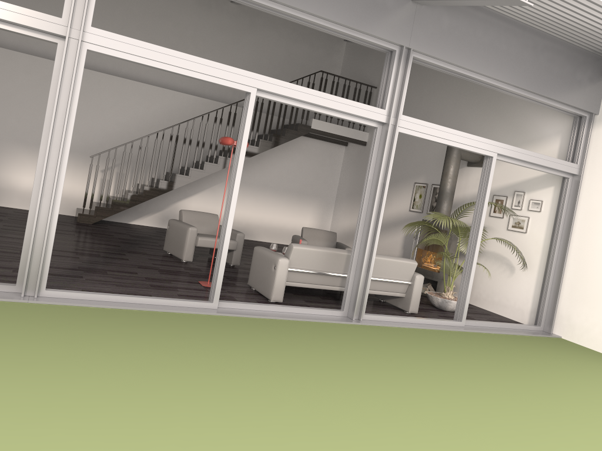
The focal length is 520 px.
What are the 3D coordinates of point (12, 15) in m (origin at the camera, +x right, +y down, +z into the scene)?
(-2.30, -1.52, 4.15)

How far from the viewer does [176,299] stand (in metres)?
4.96

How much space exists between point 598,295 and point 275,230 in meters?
7.45

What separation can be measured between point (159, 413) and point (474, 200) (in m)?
7.27

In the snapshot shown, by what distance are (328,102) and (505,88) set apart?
8.21 feet

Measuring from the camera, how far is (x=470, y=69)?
19.9 ft

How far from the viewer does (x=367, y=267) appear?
580cm

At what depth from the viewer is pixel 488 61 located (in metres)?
6.18

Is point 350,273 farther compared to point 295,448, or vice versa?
point 350,273

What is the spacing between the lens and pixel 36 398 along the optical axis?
268cm

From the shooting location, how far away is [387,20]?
18.2 ft

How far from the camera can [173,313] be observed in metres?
4.76

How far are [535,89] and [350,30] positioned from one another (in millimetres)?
2694

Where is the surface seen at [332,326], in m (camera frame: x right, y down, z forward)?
(0.32, 1.25, 5.35)

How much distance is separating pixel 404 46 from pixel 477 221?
7.77 feet

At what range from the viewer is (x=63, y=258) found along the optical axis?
629 cm

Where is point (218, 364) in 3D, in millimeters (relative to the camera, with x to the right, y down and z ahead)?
(-578, 1118, 3646)

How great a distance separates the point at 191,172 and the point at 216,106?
6.32ft

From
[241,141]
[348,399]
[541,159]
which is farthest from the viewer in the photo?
[541,159]

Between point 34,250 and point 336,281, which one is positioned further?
point 336,281

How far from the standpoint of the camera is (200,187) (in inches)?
463

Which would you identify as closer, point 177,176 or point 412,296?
point 412,296

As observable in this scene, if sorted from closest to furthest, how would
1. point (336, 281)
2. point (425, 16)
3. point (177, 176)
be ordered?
1. point (425, 16)
2. point (336, 281)
3. point (177, 176)
